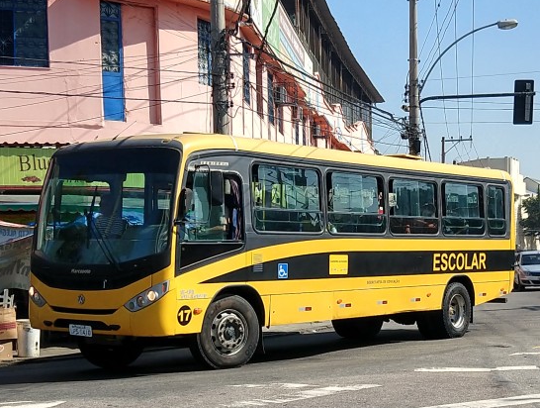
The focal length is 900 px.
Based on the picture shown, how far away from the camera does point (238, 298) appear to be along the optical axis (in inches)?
484

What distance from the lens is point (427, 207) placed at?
16.6 meters

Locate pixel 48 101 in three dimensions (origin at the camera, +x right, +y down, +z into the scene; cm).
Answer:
(-536, -248, 2191)

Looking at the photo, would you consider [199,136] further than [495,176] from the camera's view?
No

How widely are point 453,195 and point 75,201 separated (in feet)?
26.3

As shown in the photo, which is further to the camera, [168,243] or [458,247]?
[458,247]

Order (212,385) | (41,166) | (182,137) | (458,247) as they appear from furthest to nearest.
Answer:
(41,166) > (458,247) > (182,137) > (212,385)

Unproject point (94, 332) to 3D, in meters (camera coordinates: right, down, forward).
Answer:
(-2.22, 1.62, 11.45)

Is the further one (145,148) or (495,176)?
(495,176)

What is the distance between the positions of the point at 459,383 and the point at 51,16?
15.4 meters

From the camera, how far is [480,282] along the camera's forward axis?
17.9 m

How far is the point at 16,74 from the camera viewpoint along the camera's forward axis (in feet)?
71.1

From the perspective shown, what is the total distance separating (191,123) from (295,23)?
1816 cm

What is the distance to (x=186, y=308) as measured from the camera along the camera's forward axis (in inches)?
450

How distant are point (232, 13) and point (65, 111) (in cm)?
547

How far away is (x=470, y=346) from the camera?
591 inches

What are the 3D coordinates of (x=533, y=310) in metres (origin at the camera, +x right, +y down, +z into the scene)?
(6.99, 2.82, 23.83)

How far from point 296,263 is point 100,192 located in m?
3.14

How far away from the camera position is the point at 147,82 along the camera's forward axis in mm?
22822

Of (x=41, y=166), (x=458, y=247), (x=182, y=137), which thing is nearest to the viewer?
(x=182, y=137)

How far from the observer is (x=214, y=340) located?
12.0 metres

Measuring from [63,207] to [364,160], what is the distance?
17.5 ft

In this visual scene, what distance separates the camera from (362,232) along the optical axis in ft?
48.5
